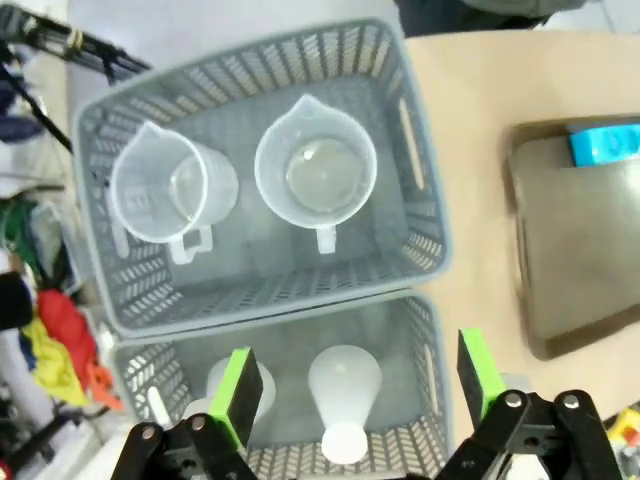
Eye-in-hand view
Operator: Which is nearer to us in this shot, the conical flasks near 345,385 or the spot at 101,420?
Robot: conical flasks near 345,385
Operator: Find the depth of the spot at 335,126. Use m.
Robot: 0.319
Operator: Estimate the camera's range to the spot at 531,232. Use m.
Robot: 0.385
Operator: distance camera the spot at 385,130
Use m.
Robot: 0.377
